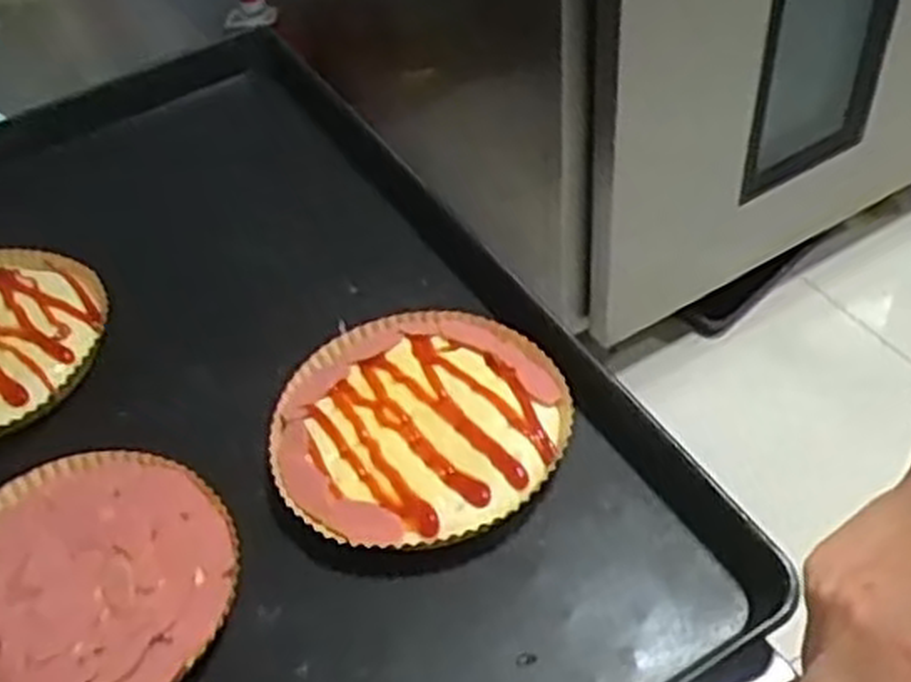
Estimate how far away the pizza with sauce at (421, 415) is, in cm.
52.3
